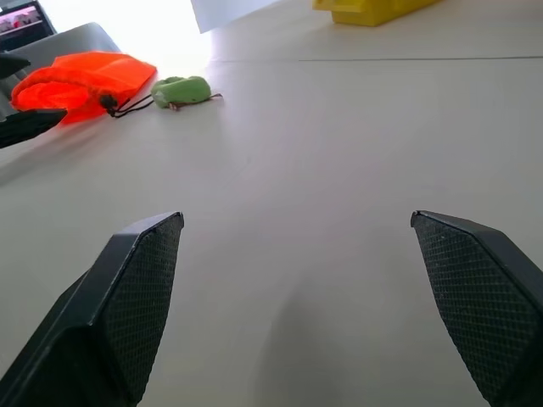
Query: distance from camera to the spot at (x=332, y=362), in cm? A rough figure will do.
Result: 10 centimeters.
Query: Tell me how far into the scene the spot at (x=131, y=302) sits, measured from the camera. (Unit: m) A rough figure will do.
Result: 0.07 meters.
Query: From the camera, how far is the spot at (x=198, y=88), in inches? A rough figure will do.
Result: 13 inches.
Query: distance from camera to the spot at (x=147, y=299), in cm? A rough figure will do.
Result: 7 centimeters.
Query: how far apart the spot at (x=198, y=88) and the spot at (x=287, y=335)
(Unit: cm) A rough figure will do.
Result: 29 centimeters.
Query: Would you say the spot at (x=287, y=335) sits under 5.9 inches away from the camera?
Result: Yes.
